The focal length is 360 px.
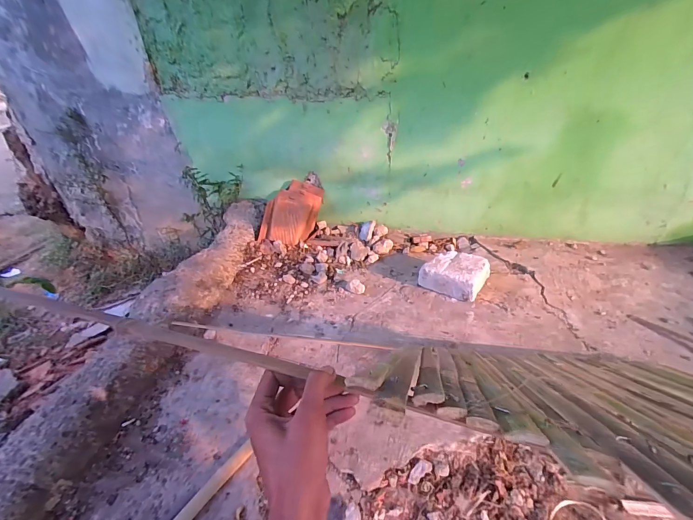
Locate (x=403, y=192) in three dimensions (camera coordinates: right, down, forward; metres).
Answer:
(0.281, -0.336, 1.756)

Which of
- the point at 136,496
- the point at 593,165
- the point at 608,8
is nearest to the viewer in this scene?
the point at 136,496

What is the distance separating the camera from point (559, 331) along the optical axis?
3.954 feet

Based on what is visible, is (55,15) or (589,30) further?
(55,15)

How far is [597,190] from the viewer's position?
4.920ft

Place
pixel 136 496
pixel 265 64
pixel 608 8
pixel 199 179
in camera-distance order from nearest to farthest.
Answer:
pixel 136 496 → pixel 608 8 → pixel 265 64 → pixel 199 179

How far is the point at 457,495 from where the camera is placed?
83.1 centimetres

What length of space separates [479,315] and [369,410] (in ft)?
1.877

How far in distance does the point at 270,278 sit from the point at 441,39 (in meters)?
1.223

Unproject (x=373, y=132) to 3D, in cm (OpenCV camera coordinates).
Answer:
(12.4, -58.5, 162.6)

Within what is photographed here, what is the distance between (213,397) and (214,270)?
668 mm

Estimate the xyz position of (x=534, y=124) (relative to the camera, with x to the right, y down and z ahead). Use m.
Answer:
(0.758, -0.547, 1.432)

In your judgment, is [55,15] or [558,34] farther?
[55,15]

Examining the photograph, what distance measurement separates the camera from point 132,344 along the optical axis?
49.35 inches

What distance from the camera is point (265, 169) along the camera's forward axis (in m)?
1.933

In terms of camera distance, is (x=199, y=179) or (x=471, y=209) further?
(x=199, y=179)

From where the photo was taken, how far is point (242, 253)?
5.857 ft

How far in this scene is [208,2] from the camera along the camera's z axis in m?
1.594

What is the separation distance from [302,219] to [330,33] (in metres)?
0.839

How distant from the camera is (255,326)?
4.629 ft

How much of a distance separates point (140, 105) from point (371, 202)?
1426mm

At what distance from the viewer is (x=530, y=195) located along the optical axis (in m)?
1.580

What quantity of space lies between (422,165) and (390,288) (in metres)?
0.602
